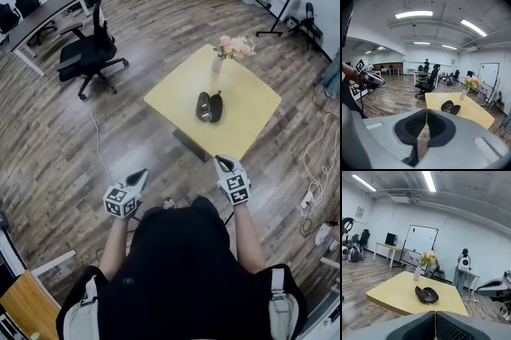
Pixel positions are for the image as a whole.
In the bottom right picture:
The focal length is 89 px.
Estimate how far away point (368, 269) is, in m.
2.398
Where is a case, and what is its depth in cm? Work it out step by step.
Location: (426, 293)
Edges: (416, 294), (438, 296)
Size in pixels = √((438 - 416)² + (296 - 294)²) = 22 px
True size ≈ 14.2 cm
Distance from the camera = focal length × true size / size in pixels = 89 × 14.2 / 22 = 57.4 cm
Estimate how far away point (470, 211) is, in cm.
318.7
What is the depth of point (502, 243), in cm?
331.1
